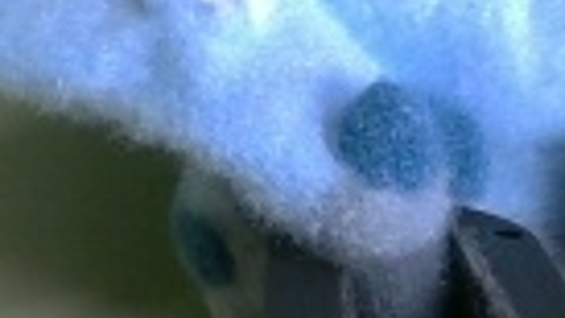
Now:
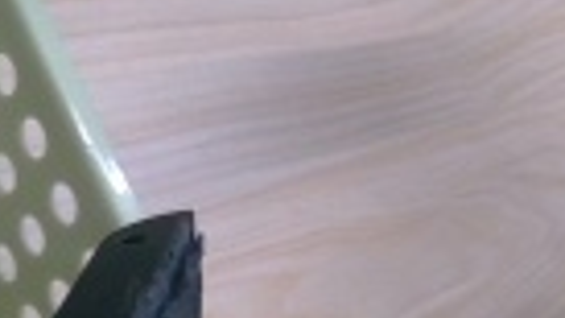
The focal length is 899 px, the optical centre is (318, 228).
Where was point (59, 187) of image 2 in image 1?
out of view
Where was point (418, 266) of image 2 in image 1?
out of view
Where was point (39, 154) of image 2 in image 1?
out of view
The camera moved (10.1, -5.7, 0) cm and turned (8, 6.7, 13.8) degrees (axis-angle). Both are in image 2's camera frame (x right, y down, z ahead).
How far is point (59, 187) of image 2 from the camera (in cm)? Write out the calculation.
Match in image 1: out of view, so can't triangulate
Depth by eye: about 18.1 cm
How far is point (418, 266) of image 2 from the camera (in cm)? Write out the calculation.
Match in image 1: out of view, so can't triangulate
Depth by eye: about 33.9 cm
